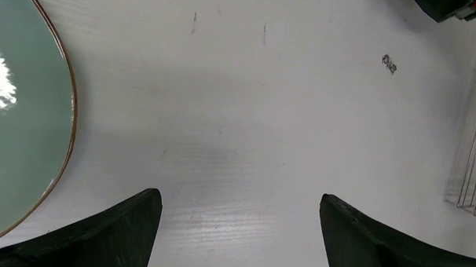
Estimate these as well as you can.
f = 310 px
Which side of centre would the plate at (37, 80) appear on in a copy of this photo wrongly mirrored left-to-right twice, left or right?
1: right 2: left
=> 2
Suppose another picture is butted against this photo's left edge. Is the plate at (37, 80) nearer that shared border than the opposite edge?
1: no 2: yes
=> 2
